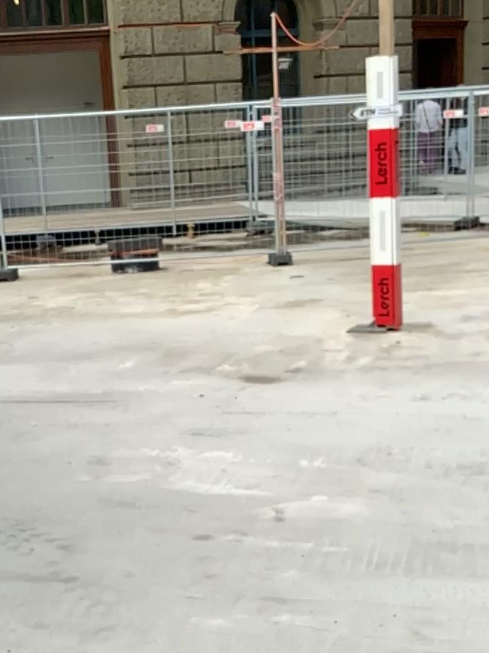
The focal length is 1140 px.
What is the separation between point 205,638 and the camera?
3355mm

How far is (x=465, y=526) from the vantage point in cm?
431

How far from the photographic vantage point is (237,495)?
4.80 metres

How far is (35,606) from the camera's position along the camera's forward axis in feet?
11.9

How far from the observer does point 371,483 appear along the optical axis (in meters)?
4.90
